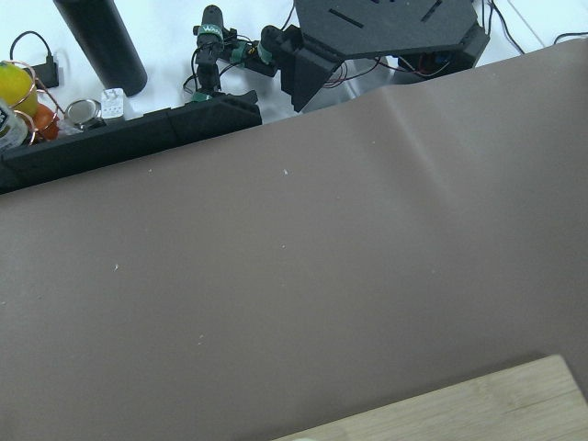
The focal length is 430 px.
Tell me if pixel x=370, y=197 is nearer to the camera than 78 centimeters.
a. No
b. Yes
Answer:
b
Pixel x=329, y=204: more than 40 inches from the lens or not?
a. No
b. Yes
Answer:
a
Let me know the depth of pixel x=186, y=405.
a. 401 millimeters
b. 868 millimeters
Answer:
a
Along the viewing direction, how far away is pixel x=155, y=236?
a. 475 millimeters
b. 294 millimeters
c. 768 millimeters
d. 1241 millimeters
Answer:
a
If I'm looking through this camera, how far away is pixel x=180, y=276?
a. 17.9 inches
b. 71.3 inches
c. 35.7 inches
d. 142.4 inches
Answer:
a
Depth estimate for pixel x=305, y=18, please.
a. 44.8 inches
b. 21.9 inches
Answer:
b
